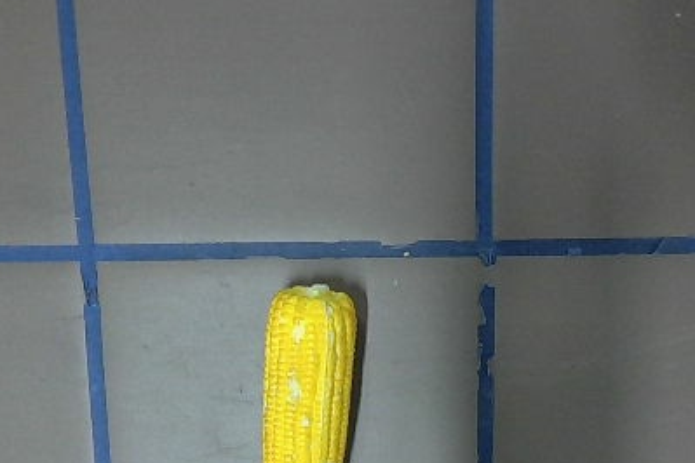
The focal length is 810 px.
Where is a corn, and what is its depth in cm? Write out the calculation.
Position in the image: (310, 326)
Edges: (263, 433), (344, 438)
Size in pixels = √((344 - 263)² + (438 - 433)²) = 81 px
Real size ≈ 4.9 cm
Depth = focal length × real size / size in pixels = 810 × 4.9 / 81 = 49.0 cm
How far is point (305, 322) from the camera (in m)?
0.455
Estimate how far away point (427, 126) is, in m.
0.470
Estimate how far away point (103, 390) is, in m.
0.499
